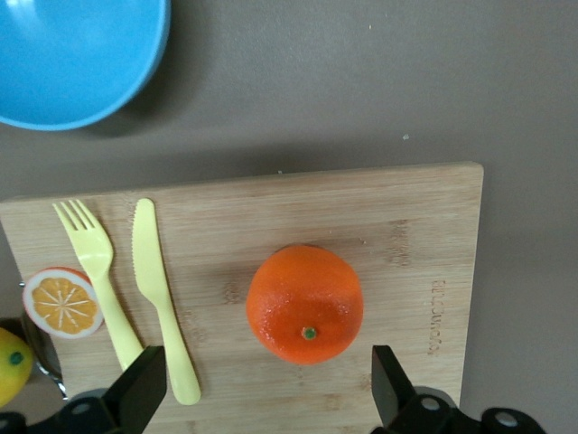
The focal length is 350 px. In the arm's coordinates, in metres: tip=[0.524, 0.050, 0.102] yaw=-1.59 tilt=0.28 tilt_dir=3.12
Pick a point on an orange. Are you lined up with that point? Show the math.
Orange: at (303, 298)
Going straight down, the gripper lands at: (274, 300)
Error right in the picture ≈ 0.017 m
Error up in the picture ≈ 0.001 m
Picture right, in the arm's axes = (cos(yaw), sin(yaw)) = (cos(-1.59), sin(-1.59)) = (-0.019, -1.000)
Picture up, in the arm's axes = (-sin(yaw), cos(yaw)) = (1.000, -0.019)
Move = error right · picture right + error up · picture up = 0.017 · (-0.019, -1.000) + 0.001 · (1.000, -0.019) = (0.001, -0.017) m
New position = tip + move = (0.524, 0.050) + (0.001, -0.017) = (0.525, 0.033) m
Length of the move = √(0.001² + (-0.017)²) = 0.017 m
Lined up (within 0.02 m)? 0.017 < 0.02, so yes
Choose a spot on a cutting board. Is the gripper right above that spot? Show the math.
Cutting board: at (402, 223)
Going straight down, the gripper lands at: (274, 300)
Error right in the picture ≈ 0.088 m
Error up in the picture ≈ 0.027 m
Picture right, in the arm's axes = (cos(yaw), sin(yaw)) = (cos(-1.59), sin(-1.59)) = (-0.019, -1.000)
Picture up, in the arm's axes = (-sin(yaw), cos(yaw)) = (1.000, -0.019)
Move = error right · picture right + error up · picture up = 0.088 · (-0.019, -1.000) + 0.027 · (1.000, -0.019) = (0.025, -0.089) m
New position = tip + move = (0.524, 0.050) + (0.025, -0.089) = (0.549, -0.039) m
Length of the move = √(0.025² + (-0.089)²) = 0.092 m
Lined up (within 0.02 m)? 0.092 ≥ 0.02, so no
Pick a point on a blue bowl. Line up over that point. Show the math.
Blue bowl: at (77, 58)
Going straight down, the gripper lands at: (274, 300)
Error right in the picture ≈ -0.114 m
Error up in the picture ≈ 0.136 m
Picture right, in the arm's axes = (cos(yaw), sin(yaw)) = (cos(-1.59), sin(-1.59)) = (-0.019, -1.000)
Picture up, in the arm's axes = (-sin(yaw), cos(yaw)) = (1.000, -0.019)
Move = error right · picture right + error up · picture up = -0.114 · (-0.019, -1.000) + 0.136 · (1.000, -0.019) = (0.138, 0.111) m
New position = tip + move = (0.524, 0.050) + (0.138, 0.111) = (0.662, 0.161) m
Length of the move = √(0.138² + 0.111²) = 0.177 m
Lined up already (within 0.02 m)? 0.177 ≥ 0.02, so no
